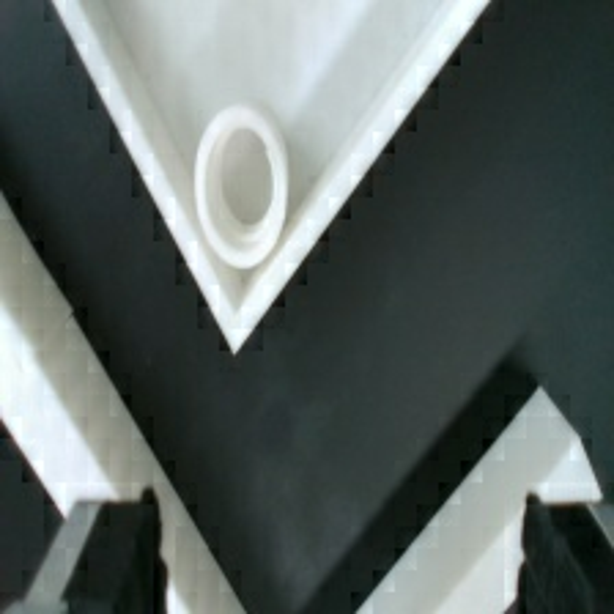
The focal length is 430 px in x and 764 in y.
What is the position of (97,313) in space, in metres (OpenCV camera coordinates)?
(-0.094, 0.003, 0.190)

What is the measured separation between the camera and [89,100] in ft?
0.576

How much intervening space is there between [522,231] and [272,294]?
0.372 feet

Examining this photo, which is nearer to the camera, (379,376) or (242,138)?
(242,138)

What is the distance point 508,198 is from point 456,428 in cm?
6.4

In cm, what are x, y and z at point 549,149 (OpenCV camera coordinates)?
(10.2, -3.7, 18.6)

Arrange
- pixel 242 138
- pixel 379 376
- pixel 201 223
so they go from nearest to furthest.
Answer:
1. pixel 201 223
2. pixel 242 138
3. pixel 379 376

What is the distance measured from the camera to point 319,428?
203 mm

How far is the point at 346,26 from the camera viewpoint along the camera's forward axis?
17.2cm

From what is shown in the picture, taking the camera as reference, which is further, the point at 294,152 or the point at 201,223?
the point at 294,152

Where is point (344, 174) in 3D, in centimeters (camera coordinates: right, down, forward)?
(1.2, -2.6, 15.5)

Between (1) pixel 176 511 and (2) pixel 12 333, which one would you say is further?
(1) pixel 176 511

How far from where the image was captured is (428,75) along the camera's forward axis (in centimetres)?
15.0

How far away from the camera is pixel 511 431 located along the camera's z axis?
20.5 centimetres

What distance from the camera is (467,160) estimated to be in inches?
7.31

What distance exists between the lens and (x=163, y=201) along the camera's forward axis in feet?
0.504

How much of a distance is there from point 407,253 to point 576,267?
0.077 m

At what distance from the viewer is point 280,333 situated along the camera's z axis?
19.5 cm

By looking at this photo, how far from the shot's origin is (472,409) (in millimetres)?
205

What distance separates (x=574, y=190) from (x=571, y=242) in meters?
0.013

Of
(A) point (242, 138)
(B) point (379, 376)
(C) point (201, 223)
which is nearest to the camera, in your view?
(C) point (201, 223)

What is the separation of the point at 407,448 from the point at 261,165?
0.101 m

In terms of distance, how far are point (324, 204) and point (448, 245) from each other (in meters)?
0.066
